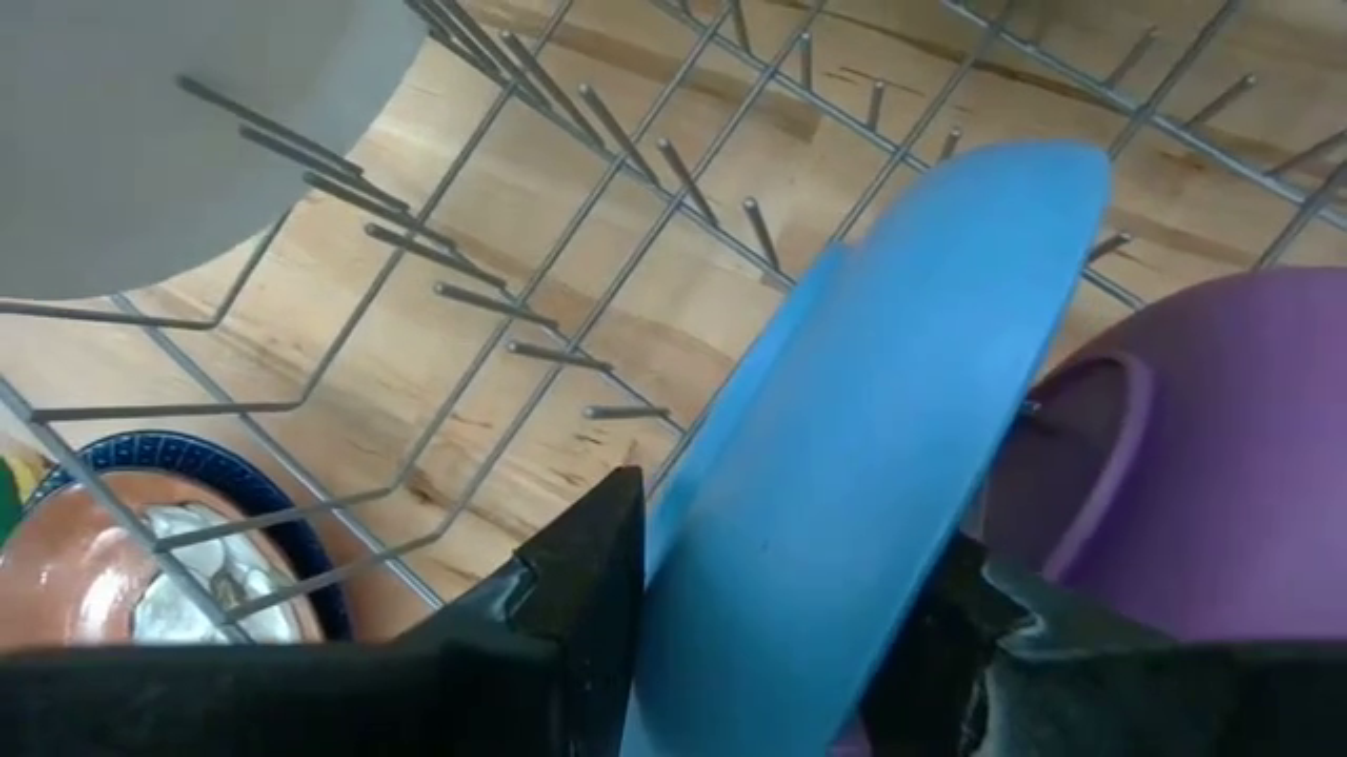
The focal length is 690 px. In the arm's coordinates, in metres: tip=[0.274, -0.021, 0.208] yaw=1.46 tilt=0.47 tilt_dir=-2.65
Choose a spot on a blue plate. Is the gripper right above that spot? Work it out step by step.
Blue plate: pixel (845, 463)
Spot straight below the gripper: (738, 491)
Error right in the picture ≈ 0.017 m
Error up in the picture ≈ 0.006 m
Picture right, in the arm's axes = (cos(yaw), sin(yaw)) = (cos(1.46), sin(1.46)) = (0.111, 0.994)
Picture up, in the arm's axes = (-sin(yaw), cos(yaw)) = (-0.994, 0.111)
Move = error right · picture right + error up · picture up = 0.017 · (0.111, 0.994) + 0.006 · (-0.994, 0.111) = (-0.004, 0.018) m
Goal = tip + move = (0.274, -0.021) + (-0.004, 0.018) = (0.270, -0.003) m
Length of the move = √((-0.004)² + 0.018²) = 0.018 m
Lined up (within 0.02 m)? 0.018 < 0.02, so yes
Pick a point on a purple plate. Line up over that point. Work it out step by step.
Purple plate: pixel (1179, 440)
Spot straight below the gripper: (738, 491)
Error right in the picture ≈ 0.075 m
Error up in the picture ≈ 0.007 m
Picture right, in the arm's axes = (cos(yaw), sin(yaw)) = (cos(1.46), sin(1.46)) = (0.111, 0.994)
Picture up, in the arm's axes = (-sin(yaw), cos(yaw)) = (-0.994, 0.111)
Move = error right · picture right + error up · picture up = 0.075 · (0.111, 0.994) + 0.007 · (-0.994, 0.111) = (0.001, 0.075) m
Goal = tip + move = (0.274, -0.021) + (0.001, 0.075) = (0.275, 0.054) m
Length of the move = √(0.001² + 0.075²) = 0.075 m
Lined up before the move (within 0.02 m)? 0.075 ≥ 0.02, so no
